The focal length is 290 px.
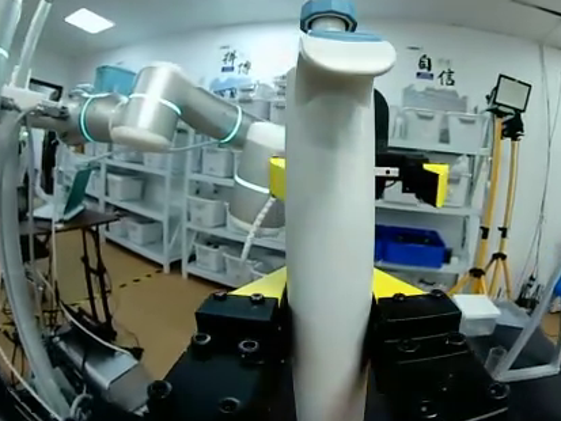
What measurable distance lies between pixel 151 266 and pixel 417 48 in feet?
10.760

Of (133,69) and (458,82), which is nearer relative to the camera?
(458,82)

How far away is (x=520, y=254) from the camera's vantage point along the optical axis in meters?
1.911

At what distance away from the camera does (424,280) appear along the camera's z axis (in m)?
2.029

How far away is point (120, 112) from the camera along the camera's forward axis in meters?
0.509

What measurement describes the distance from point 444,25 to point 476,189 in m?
1.573

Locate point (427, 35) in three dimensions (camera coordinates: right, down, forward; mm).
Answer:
(1298, -1571, 1995)

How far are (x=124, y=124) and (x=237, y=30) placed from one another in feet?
9.227

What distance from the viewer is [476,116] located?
59.61 inches

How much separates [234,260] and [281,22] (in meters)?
2.341

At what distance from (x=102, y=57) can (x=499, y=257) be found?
5.728 metres

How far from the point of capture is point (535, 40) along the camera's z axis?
1.541m

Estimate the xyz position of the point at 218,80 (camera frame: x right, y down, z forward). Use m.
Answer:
(-0.712, -1.347, 2.800)

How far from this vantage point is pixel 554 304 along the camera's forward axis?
160.4 cm

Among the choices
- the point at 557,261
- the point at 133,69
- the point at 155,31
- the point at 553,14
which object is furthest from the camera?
the point at 133,69

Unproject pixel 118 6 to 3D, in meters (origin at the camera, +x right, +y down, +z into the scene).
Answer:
(-1.937, -2.083, 2.194)

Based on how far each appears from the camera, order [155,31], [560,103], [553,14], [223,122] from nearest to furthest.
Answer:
[223,122], [553,14], [560,103], [155,31]

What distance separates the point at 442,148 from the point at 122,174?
134.68 inches

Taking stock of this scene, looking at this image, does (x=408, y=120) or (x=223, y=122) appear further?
(x=408, y=120)

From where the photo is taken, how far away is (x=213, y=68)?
2.807m

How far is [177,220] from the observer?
2.799 m

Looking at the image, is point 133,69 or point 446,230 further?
point 133,69

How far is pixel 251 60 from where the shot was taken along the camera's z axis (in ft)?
8.669
